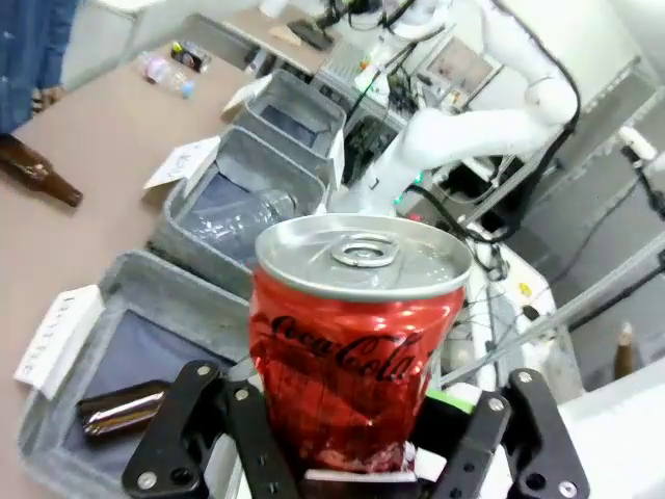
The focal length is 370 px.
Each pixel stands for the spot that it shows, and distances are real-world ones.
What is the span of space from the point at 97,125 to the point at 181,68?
38.9 cm

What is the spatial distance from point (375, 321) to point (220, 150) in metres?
0.66

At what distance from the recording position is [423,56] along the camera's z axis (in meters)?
2.33

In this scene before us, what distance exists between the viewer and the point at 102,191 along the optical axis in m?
0.51

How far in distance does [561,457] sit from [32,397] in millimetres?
416

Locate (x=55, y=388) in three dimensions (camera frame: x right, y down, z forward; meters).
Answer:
(-0.311, 0.131, 0.313)

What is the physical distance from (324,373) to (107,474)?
1.278 feet

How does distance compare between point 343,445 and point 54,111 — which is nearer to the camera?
point 343,445

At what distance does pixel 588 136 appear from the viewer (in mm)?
2542

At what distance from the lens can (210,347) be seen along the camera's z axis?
1.540 feet

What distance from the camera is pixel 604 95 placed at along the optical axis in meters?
2.51

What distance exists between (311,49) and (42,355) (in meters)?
2.02

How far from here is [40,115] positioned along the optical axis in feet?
1.59

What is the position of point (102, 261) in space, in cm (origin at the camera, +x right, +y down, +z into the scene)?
(-33.0, -0.9, 45.0)

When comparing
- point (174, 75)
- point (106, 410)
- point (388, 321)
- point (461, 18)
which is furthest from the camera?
point (461, 18)

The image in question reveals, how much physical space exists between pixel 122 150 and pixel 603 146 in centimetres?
316.4

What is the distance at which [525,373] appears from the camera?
0.11 metres

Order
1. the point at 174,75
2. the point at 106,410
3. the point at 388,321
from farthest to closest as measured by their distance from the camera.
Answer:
the point at 174,75 > the point at 106,410 > the point at 388,321

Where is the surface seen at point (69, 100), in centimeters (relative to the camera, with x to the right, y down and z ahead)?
(-53.1, -32.9, 54.7)

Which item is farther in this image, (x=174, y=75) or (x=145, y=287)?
(x=174, y=75)

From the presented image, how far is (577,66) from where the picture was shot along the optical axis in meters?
2.46

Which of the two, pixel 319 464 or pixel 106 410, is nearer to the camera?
pixel 319 464

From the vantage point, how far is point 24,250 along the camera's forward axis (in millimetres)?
380
